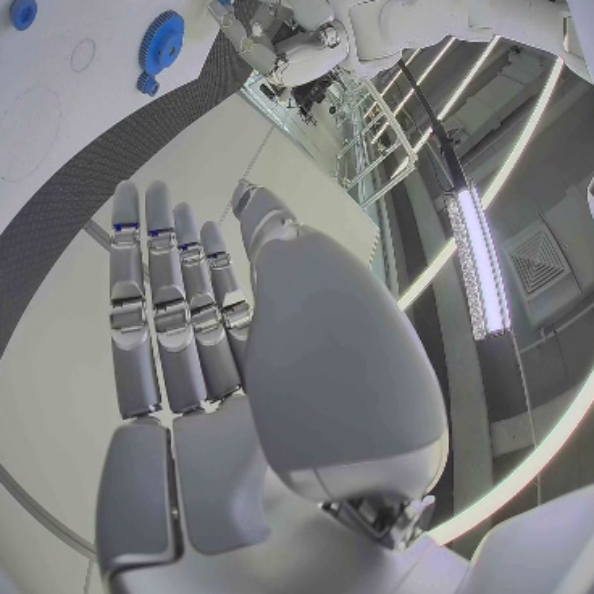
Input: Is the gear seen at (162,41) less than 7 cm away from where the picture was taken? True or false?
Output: false
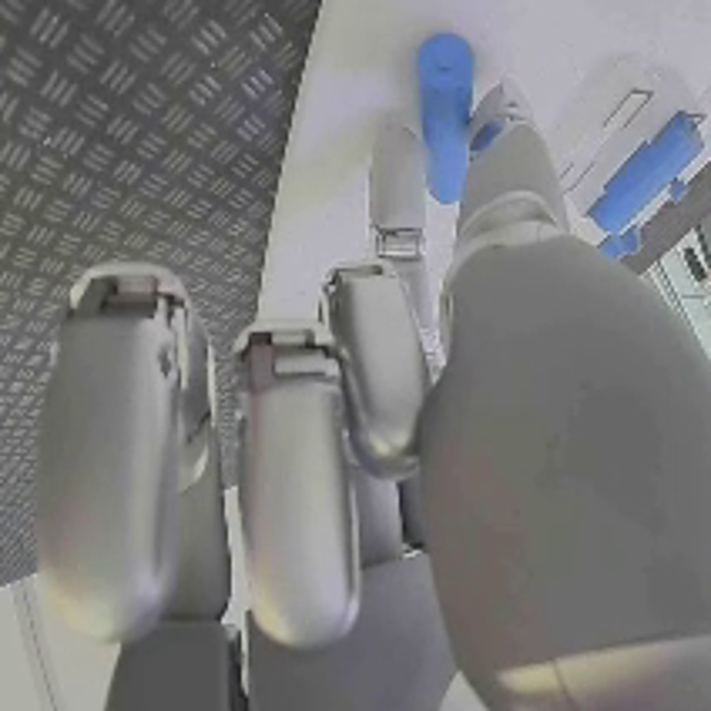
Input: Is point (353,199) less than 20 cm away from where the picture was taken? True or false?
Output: true
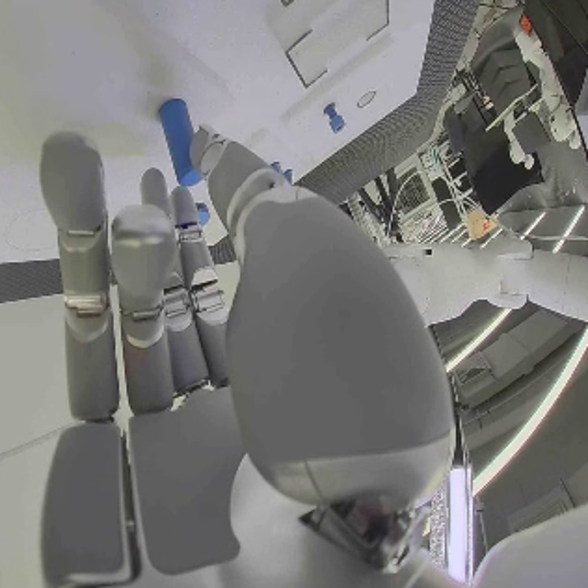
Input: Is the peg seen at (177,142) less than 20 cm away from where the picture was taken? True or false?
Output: true
